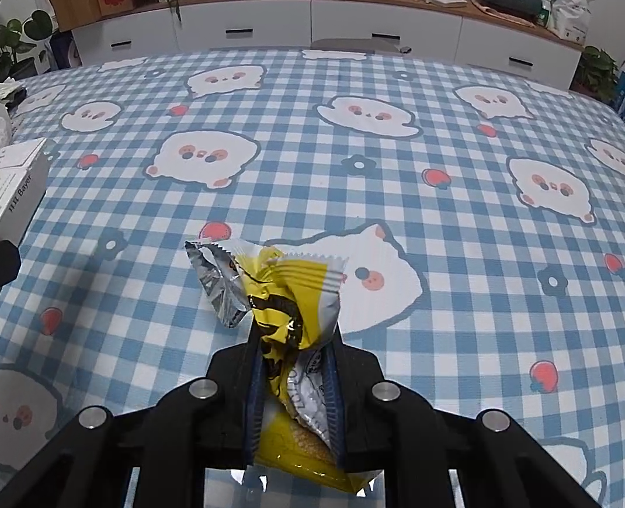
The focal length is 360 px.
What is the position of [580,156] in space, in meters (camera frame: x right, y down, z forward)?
(0.321, -0.109, 0.329)

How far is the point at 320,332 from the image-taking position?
0.317 ft

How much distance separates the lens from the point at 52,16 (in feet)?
3.438

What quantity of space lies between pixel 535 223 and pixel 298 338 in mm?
262

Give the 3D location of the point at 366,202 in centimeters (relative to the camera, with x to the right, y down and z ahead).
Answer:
(4.3, -4.0, 27.9)

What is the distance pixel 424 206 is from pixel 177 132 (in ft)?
0.832

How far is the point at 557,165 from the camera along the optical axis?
1.034 feet

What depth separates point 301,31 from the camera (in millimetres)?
1189

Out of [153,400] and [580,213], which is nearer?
[153,400]

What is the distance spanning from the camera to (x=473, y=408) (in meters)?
0.184

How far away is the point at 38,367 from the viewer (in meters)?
0.189

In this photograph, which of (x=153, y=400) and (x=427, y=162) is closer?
(x=153, y=400)

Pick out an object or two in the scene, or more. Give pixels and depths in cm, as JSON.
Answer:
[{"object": "crumpled yellow wrapper", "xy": [290, 303], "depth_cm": 10.3}, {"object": "tablecloth", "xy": [465, 180], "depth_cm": 29.6}]

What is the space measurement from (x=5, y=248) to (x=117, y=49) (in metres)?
1.649

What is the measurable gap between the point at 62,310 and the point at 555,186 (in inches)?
17.61

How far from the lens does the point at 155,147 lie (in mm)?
325

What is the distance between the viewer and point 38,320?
210mm

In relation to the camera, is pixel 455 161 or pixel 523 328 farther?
pixel 455 161
